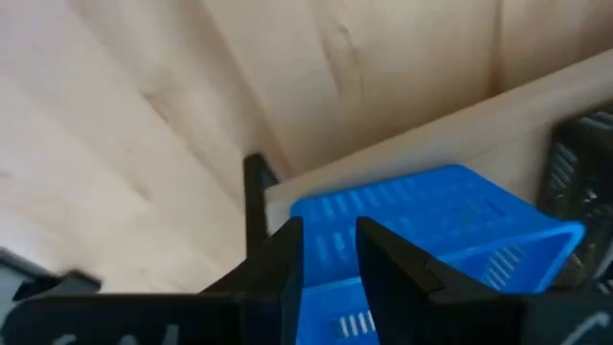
Input: In gripper-forward terms, how far away is the blue basket at pixel column 421, row 220 from the tips?
Output: 1.3 centimeters
Input: is the blue basket at pixel column 421, row 220 more right than the gripper fingers
Yes or no?
Output: Yes
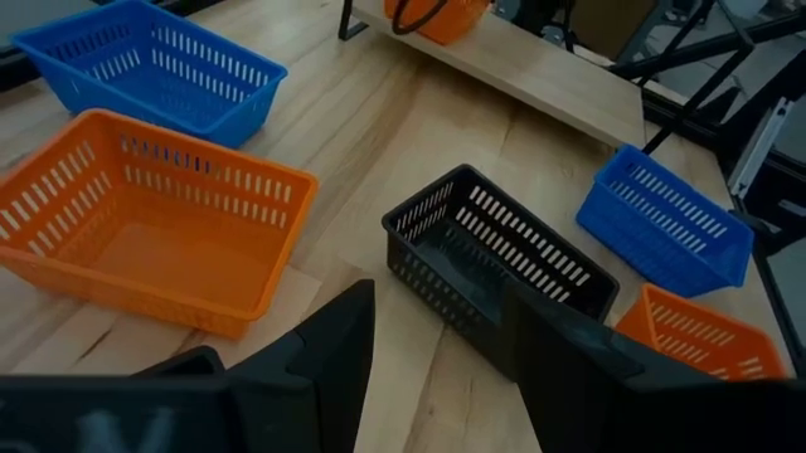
Input: In gripper-forward terms, how far away is the black basket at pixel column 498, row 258 from the tips?
Output: 23.1 centimeters
Input: is the black basket more right than the gripper fingers
Yes or no?
Output: Yes
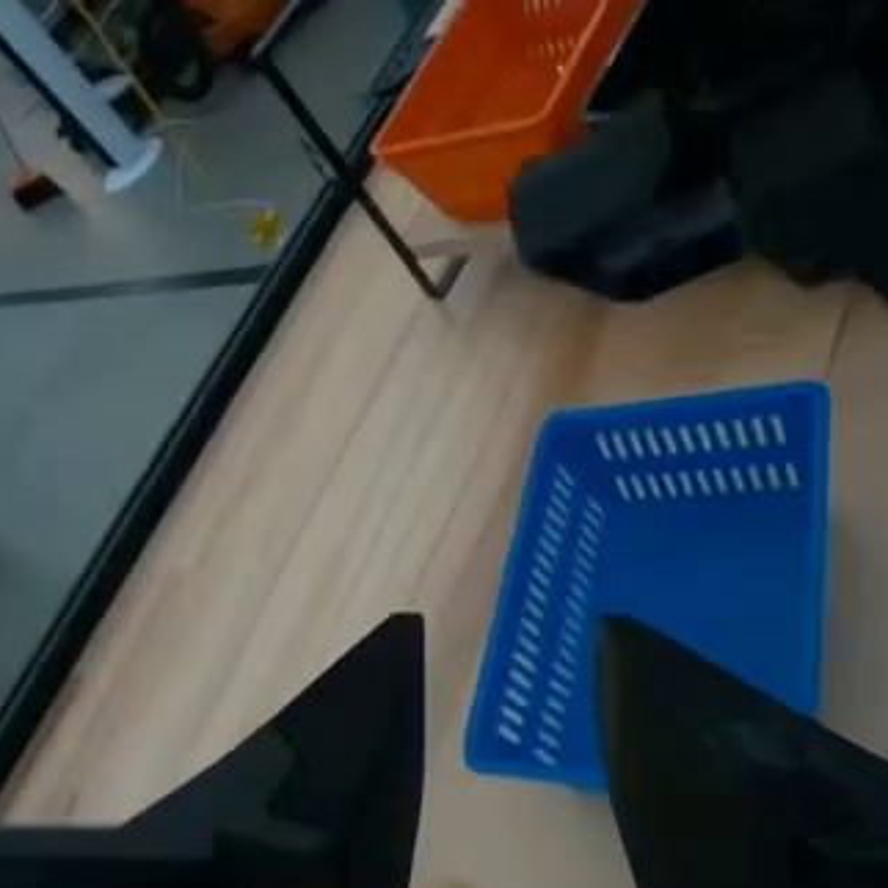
Input: In gripper-forward terms, how far away is the blue basket at pixel column 671, row 577 from the tips?
Output: 24.0 centimeters
Input: is the blue basket at pixel column 671, row 577 more right than the gripper fingers
Yes or no?
Output: Yes
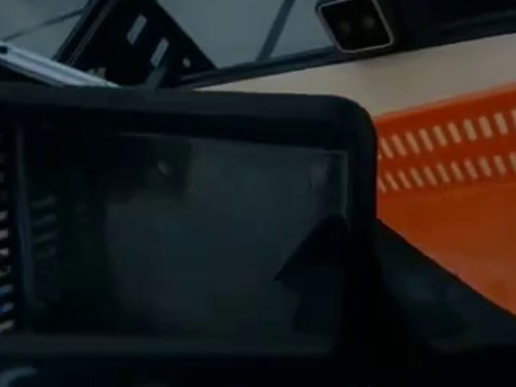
Input: In gripper-forward terms, how far away is the basket at pixel column 120, row 230 from the tips?
Output: 3.9 centimeters
Input: is the basket at pixel column 120, row 230 more right than the gripper fingers
Yes or no?
Output: No
